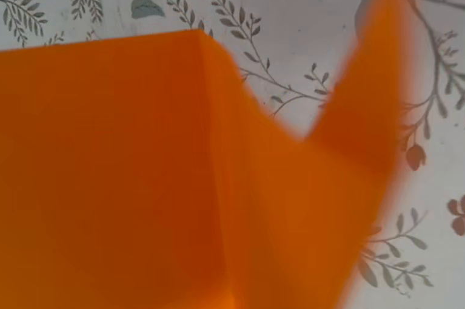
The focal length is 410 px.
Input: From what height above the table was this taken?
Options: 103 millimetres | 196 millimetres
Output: 196 millimetres
